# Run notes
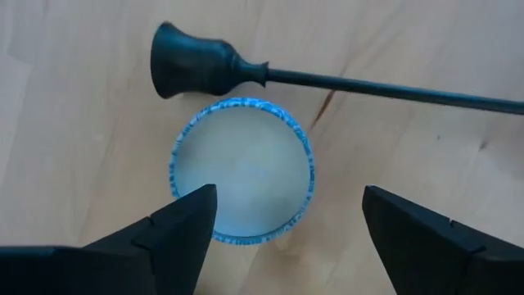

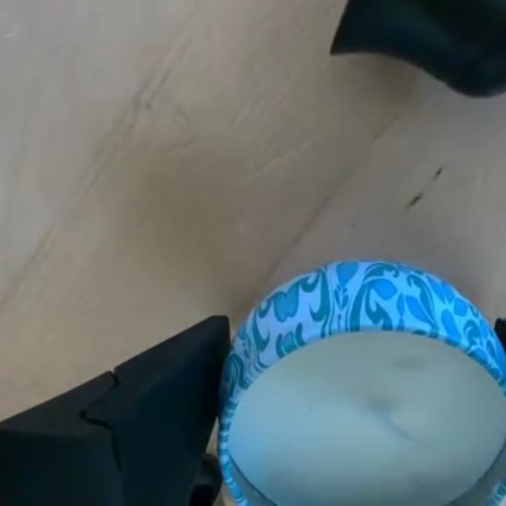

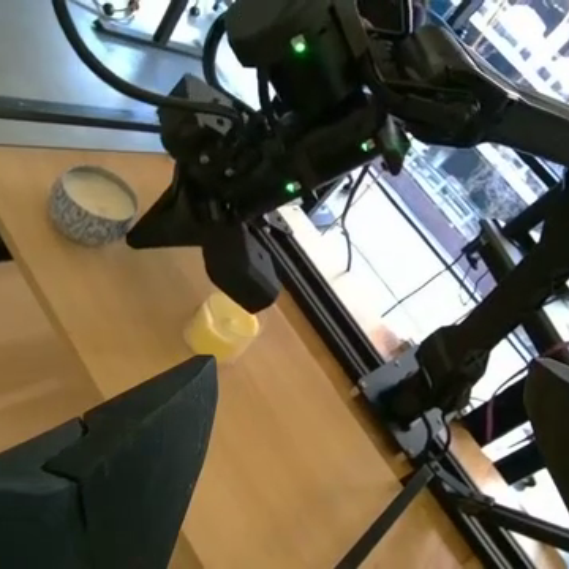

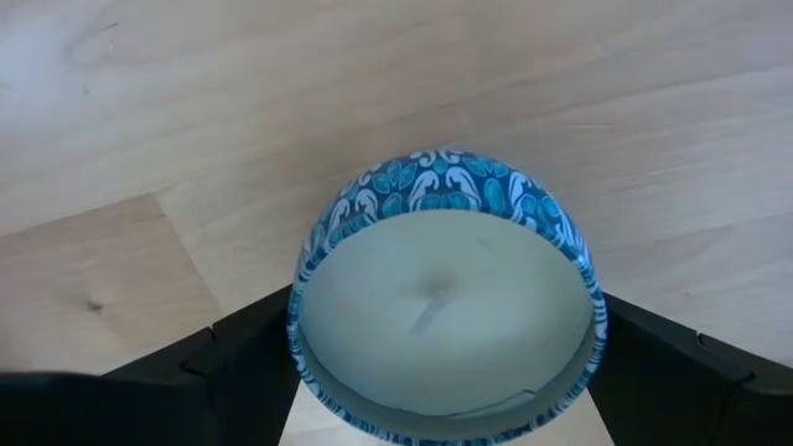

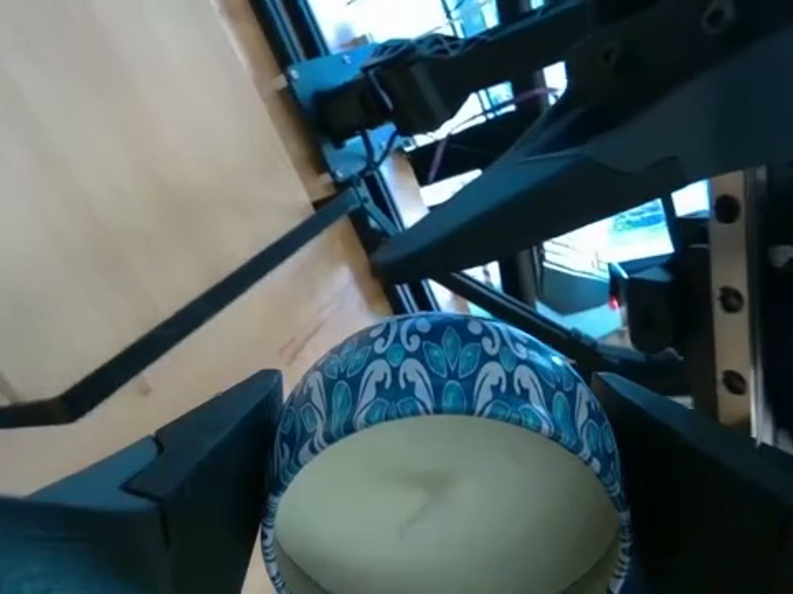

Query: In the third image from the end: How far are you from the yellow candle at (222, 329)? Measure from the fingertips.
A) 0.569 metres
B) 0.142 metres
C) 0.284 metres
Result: C)
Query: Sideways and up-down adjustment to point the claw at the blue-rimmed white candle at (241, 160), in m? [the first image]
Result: 0.020 metres to the left and 0.013 metres up.
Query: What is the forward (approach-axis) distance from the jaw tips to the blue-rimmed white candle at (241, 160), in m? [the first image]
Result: 0.006 metres.
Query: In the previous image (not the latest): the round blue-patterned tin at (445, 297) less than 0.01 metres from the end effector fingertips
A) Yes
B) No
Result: B)
